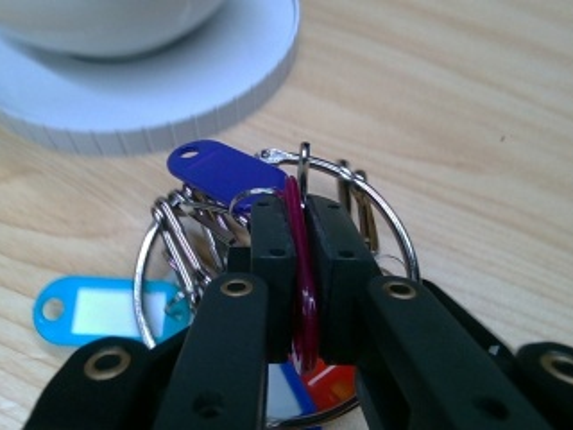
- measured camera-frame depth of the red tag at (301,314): 8.3 centimeters
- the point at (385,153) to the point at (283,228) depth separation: 8.4 centimeters
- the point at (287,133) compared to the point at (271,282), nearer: The point at (271,282)
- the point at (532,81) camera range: 20.5 centimeters
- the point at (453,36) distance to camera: 21.9 centimeters
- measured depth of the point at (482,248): 15.5 centimeters
